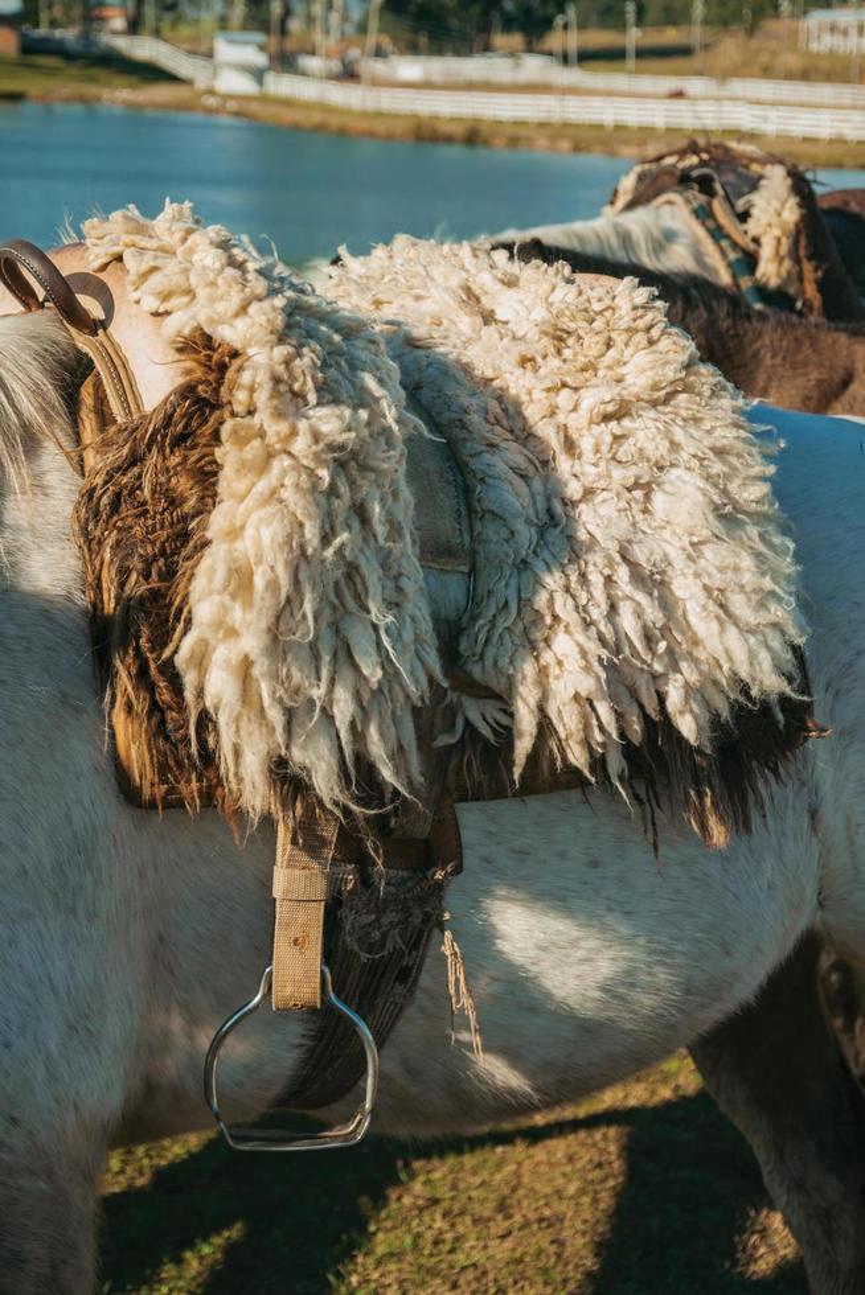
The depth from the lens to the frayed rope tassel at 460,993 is 182.6 centimeters.
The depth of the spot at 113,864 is 170.8 centimeters.
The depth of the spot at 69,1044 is 168.5 centimeters.
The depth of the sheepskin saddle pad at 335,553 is 168.9 centimeters.
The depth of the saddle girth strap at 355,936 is 180.5 centimeters.
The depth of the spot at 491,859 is 184.9 centimeters.
